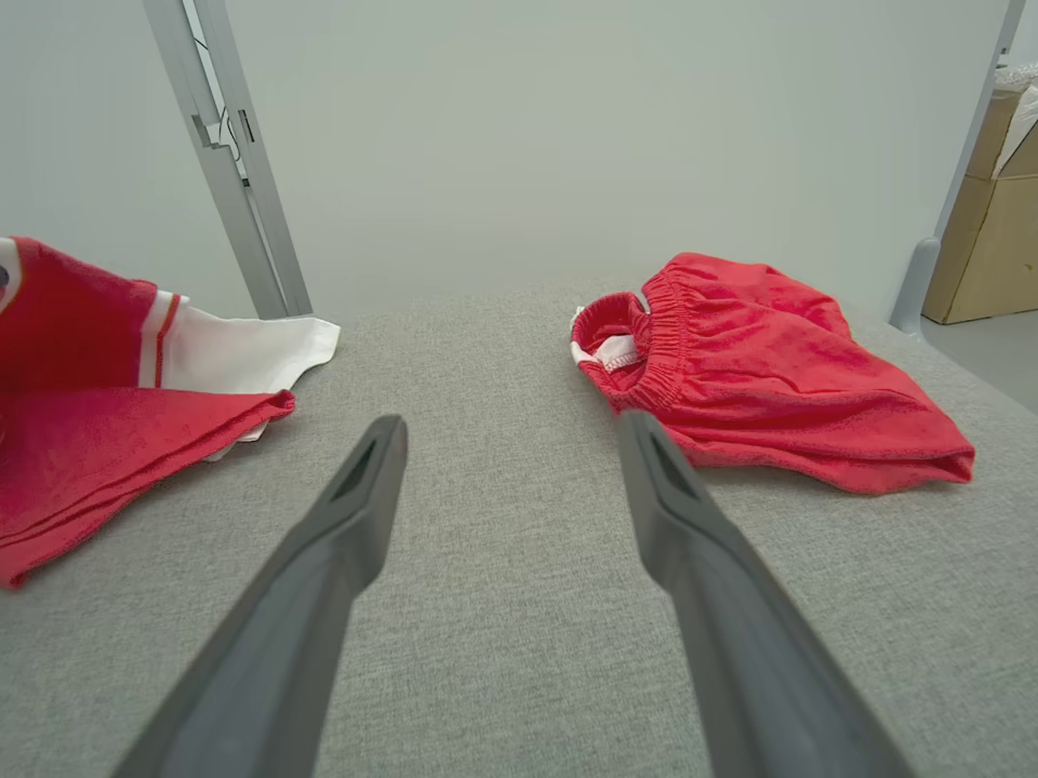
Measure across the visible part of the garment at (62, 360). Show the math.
Physical size ~ 13.1 cm
Edge pixels: (56, 250), (74, 545)
Size in pixels = sqrt((74 - 56)**2 + (545 - 250)**2) = 296 px
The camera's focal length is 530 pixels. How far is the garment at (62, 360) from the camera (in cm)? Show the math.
Distance from the camera = focal length * physical size / size in pixels = 530 * 13.1 / 296 = 23.5 cm
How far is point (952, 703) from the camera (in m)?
0.162
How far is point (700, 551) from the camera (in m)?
0.076
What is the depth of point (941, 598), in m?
0.193
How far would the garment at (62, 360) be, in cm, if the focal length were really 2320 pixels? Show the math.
Distance from the camera = focal length * physical size / size in pixels = 2320 * 13.1 / 296 = 102.7 cm
